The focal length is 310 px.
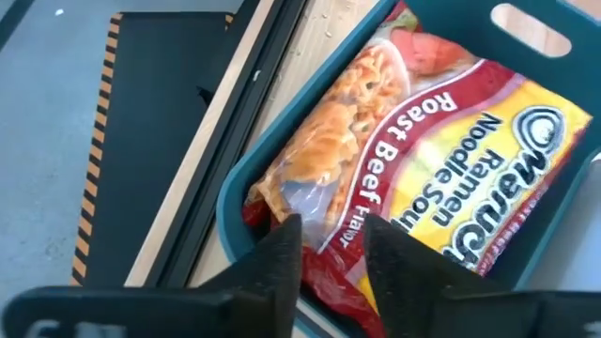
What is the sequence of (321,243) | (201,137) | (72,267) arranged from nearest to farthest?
(321,243) → (201,137) → (72,267)

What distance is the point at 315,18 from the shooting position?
0.24 m

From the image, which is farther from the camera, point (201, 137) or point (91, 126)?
point (91, 126)

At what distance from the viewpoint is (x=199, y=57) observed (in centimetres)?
118.6

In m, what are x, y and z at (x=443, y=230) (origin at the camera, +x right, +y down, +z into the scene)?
(0.055, 0.023, 0.119)

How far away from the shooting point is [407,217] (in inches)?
4.69

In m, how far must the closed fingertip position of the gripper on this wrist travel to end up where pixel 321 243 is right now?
0.02

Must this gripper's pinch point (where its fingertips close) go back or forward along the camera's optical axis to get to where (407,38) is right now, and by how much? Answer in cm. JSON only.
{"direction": "forward", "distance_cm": 3.2}

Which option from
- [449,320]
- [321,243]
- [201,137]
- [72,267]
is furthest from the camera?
[72,267]

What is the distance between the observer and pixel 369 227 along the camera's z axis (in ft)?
0.32

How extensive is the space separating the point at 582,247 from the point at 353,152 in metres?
0.16

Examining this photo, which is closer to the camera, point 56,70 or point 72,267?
point 72,267

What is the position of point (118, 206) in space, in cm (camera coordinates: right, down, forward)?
(-63.0, 11.5, 103.1)

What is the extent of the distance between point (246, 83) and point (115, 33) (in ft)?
4.39

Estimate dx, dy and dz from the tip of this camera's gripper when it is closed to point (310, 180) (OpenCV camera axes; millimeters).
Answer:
(-7, -16, 18)

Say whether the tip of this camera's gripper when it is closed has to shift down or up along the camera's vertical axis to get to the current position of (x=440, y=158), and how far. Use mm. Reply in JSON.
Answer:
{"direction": "up", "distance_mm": 25}

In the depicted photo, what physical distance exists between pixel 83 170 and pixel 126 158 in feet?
0.60

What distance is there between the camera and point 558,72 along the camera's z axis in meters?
0.17

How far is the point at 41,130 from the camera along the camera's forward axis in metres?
1.14

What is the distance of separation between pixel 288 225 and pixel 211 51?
125.9 centimetres

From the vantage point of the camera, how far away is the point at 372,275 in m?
0.09

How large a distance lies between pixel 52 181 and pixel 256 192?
1.31 metres

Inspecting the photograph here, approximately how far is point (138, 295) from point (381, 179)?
10.2 cm

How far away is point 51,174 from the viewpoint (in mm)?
1096

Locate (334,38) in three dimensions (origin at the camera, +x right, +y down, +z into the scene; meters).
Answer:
(0.025, -0.106, 0.239)

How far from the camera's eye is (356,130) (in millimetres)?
129
